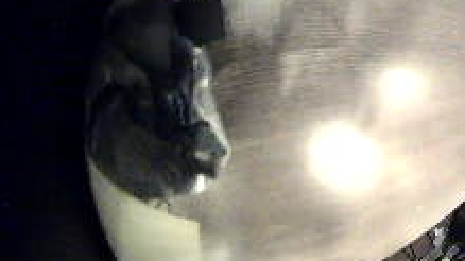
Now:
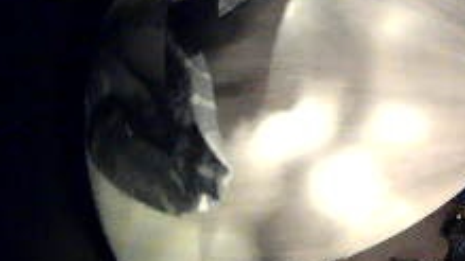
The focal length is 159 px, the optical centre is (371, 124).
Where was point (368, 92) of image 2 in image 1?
[308, 46]
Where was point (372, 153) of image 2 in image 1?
[342, 176]
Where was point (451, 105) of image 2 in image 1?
out of view
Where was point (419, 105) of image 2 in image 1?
[434, 66]
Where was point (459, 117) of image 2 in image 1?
out of view
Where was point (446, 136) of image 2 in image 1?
out of view
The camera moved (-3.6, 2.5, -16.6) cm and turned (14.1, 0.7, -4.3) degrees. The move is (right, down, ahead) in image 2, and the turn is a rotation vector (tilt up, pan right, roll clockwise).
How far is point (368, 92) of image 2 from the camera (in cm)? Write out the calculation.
In image 1: (308, 46)
Lens distortion: too large to triangulate
Estimated depth ≈ 27.4 cm
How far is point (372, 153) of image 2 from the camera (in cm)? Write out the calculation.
In image 1: (342, 176)
Lens distortion: small
Without the rotation = (342, 176) rotated by (-14.1, -0.7, 4.3) degrees = (330, 221)
Parallax in y = 221 - 153 = 68 px
Pixels from centre = 221 - 124 = 97 px
Depth = (focal length · move down - pixels from centre · move ahead) / parallax = (159 · 2.5 - 97 · (-16.6)) / 68 = (397.5 - (-1610.2)) / 68 = 2007.7 / 68 = 29.5 cm
